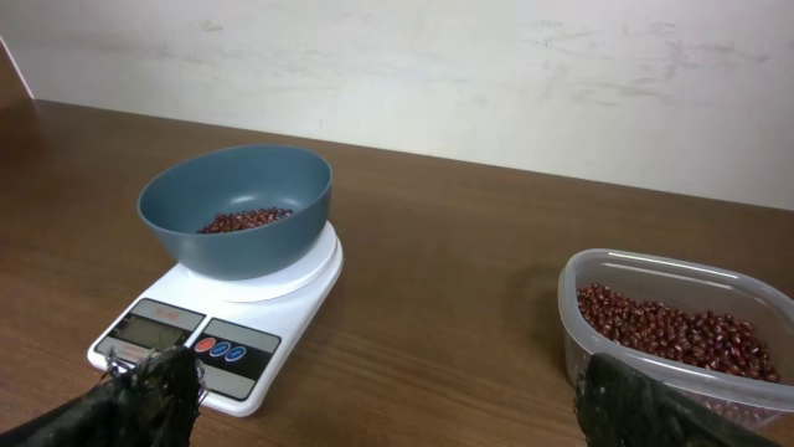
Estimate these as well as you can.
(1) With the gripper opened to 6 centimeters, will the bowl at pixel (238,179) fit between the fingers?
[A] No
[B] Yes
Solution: [A] No
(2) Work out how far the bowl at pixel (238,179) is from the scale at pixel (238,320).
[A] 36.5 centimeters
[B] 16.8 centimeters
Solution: [B] 16.8 centimeters
